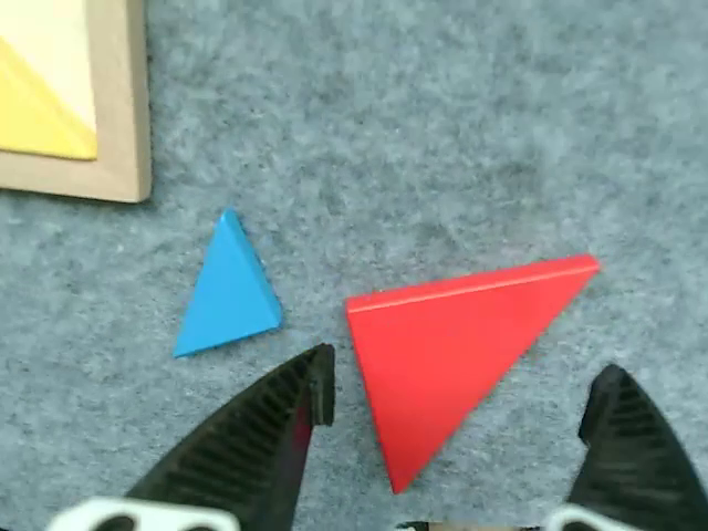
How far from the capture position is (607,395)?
0.333 feet

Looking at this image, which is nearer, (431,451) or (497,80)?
(497,80)

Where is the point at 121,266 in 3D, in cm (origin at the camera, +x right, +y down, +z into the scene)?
(-6.8, 0.0, 14.0)

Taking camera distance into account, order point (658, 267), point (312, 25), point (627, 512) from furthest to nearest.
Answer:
point (658, 267)
point (312, 25)
point (627, 512)

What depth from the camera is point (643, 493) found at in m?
0.078

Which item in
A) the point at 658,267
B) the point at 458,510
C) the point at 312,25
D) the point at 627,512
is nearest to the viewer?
the point at 627,512

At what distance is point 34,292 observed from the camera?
0.144m

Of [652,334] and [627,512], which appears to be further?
[652,334]

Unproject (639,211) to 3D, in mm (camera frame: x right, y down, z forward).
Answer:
(72, -14, 131)

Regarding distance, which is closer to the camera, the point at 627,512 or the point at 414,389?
the point at 627,512

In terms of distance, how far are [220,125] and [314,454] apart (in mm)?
107

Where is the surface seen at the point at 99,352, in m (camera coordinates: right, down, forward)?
(-0.081, 0.026, 0.152)

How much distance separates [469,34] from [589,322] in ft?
0.280

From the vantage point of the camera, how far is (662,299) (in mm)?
141

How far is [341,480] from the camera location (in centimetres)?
17.0

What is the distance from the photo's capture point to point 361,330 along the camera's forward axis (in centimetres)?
13.6

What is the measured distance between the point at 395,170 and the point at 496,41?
0.122 ft

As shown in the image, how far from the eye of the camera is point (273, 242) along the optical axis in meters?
0.136

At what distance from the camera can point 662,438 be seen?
8.9 cm

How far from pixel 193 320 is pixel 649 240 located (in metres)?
0.126

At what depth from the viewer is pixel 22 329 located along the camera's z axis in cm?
14.9

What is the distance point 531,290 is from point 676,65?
6.2 centimetres

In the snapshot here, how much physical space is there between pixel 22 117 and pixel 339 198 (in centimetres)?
7.6
